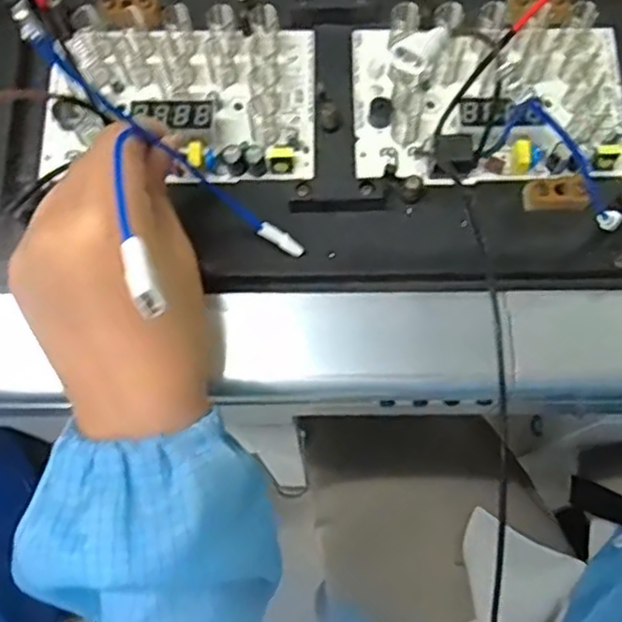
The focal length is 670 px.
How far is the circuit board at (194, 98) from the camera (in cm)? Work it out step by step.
Edges: (45, 114), (313, 114)
Physical size: about 13.3 cm
Apparent size = 313 - 45 = 268 px
Depth = focal length * physical size / apparent size = 670 * 13.3 / 268 = 33.2 cm
